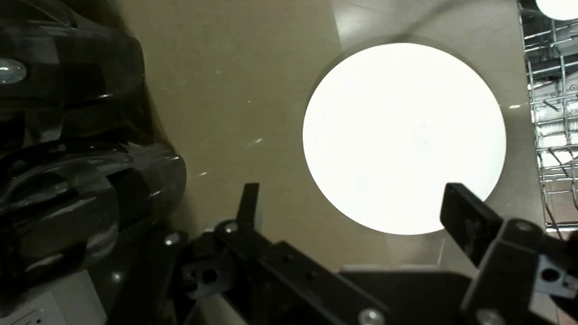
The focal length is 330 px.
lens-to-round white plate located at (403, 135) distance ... 35.3 cm.
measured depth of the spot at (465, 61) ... 30.6 cm.
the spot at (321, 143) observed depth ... 40.3 cm.
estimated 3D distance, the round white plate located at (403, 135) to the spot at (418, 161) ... 3.3 cm.
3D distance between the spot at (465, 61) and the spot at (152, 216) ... 47.1 cm.
